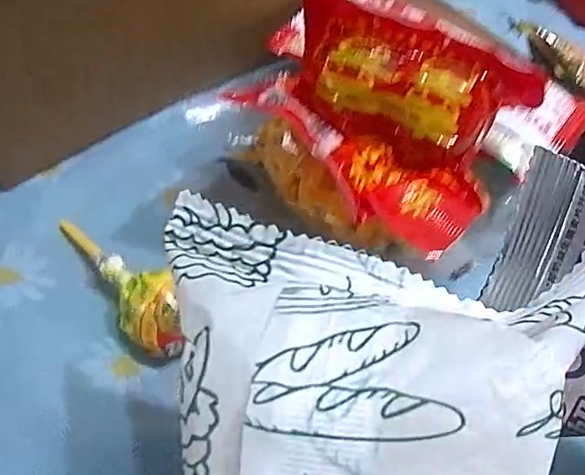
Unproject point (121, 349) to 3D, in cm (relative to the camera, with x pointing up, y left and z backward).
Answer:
(-3.4, 5.5, -16.4)

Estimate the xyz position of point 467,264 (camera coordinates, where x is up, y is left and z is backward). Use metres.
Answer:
(-0.009, -0.065, -0.196)

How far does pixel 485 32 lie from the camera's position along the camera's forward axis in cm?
24.9

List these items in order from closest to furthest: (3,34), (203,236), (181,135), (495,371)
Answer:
1. (495,371)
2. (203,236)
3. (3,34)
4. (181,135)

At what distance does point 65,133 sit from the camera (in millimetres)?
209

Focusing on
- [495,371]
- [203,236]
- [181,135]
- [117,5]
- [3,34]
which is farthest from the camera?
[181,135]

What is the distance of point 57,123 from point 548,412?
202 mm

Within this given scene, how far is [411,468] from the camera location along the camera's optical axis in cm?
6.9

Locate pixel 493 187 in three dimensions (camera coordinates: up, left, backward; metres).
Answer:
(0.021, -0.079, -0.205)

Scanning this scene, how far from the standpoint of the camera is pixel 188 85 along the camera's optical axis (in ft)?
0.79

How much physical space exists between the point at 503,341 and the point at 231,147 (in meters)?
0.17

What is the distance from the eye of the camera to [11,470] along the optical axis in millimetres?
134

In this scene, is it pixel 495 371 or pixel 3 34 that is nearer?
pixel 495 371

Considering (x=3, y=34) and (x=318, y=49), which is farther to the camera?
(x=318, y=49)

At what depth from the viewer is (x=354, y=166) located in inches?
6.45

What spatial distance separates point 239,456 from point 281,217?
136 millimetres

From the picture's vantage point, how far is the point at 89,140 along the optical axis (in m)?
0.22

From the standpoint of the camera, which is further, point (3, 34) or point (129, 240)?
point (129, 240)

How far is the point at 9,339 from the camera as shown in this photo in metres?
0.16

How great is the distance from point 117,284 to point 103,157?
73mm

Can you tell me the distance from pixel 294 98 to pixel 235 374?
12.3 cm

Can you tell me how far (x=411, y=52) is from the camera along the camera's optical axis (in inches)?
7.04
